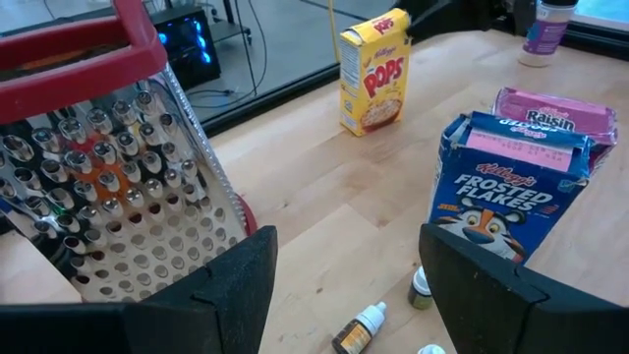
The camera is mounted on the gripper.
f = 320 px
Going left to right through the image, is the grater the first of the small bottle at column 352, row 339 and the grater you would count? Yes
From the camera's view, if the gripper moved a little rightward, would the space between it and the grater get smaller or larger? Larger
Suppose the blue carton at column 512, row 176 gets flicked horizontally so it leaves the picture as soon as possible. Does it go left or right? Right
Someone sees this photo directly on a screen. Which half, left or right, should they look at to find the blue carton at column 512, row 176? Right
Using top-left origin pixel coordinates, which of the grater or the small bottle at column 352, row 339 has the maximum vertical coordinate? The small bottle
